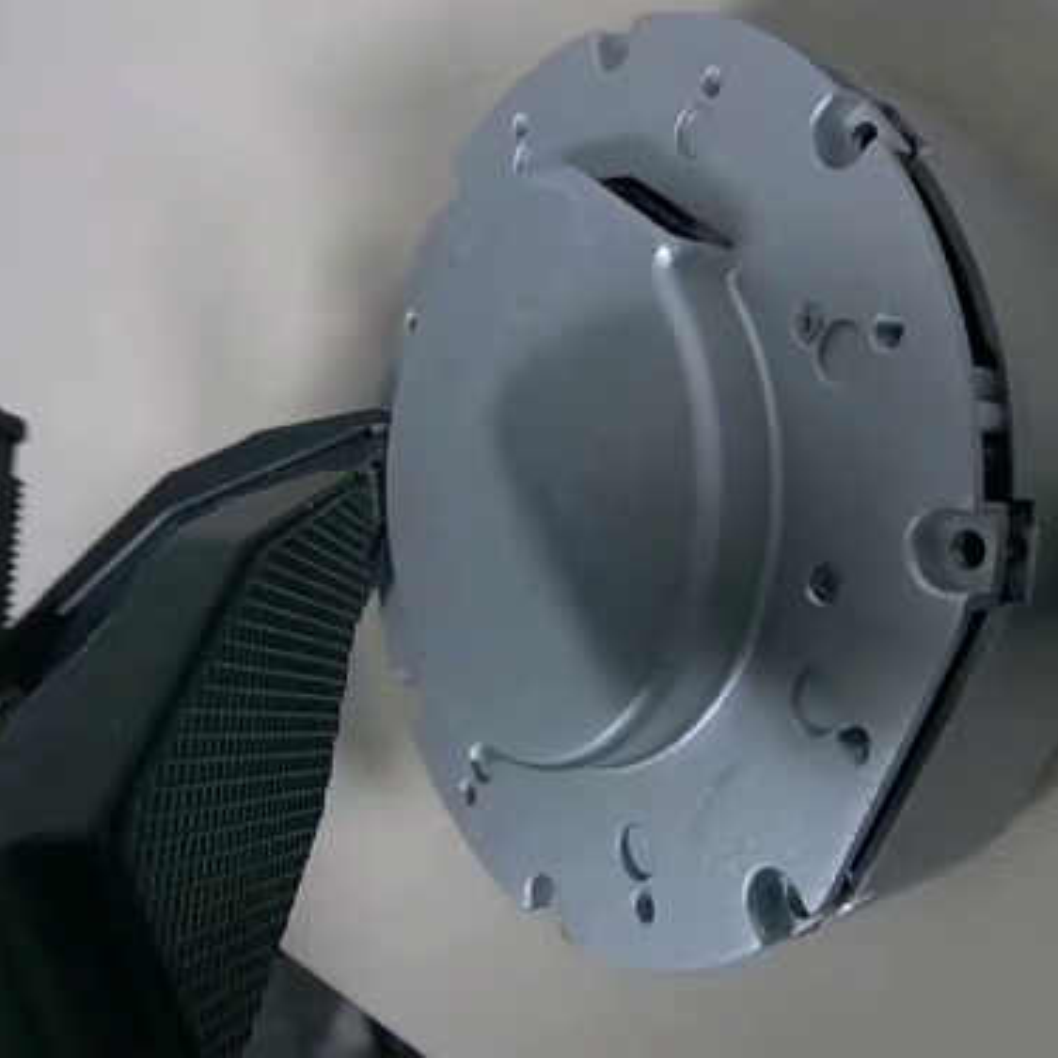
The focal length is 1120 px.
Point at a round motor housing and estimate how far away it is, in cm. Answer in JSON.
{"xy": [763, 495], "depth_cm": 9.0}
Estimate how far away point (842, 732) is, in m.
0.085
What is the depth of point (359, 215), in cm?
22.3
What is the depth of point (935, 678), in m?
0.079
